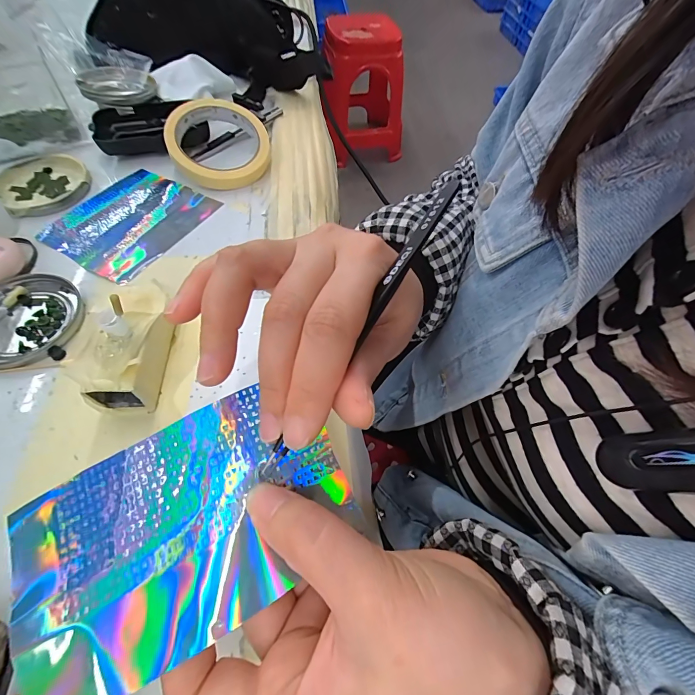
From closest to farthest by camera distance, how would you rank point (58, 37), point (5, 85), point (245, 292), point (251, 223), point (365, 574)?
point (365, 574), point (245, 292), point (251, 223), point (58, 37), point (5, 85)

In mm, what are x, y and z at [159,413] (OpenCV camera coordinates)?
(-123, 43, 225)

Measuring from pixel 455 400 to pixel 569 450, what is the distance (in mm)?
79

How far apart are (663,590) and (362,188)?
5.589 ft

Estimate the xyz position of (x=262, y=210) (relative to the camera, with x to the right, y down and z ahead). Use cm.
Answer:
(-8.2, -13.2, 33.4)

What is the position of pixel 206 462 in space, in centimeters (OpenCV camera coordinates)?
(-5.5, 4.5, 13.5)

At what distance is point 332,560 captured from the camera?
4.20 inches

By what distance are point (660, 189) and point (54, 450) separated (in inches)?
12.61

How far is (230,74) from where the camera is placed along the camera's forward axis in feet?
1.467

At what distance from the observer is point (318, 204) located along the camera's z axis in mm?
340

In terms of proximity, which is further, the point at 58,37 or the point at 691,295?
the point at 58,37

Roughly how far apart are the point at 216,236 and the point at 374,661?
1.031 ft

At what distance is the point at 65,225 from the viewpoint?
30.8cm

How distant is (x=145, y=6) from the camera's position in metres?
0.446

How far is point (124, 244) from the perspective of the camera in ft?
0.984

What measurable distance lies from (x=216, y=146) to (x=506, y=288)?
35.5 cm

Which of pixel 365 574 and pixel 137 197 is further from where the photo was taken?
pixel 137 197

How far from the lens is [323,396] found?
12.0cm

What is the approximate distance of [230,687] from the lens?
0.115m

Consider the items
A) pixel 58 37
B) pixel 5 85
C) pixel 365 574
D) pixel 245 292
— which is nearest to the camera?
pixel 365 574

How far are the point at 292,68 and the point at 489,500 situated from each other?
0.503 metres

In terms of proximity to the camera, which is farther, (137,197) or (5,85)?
(5,85)

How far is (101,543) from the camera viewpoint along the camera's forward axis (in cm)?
12.6
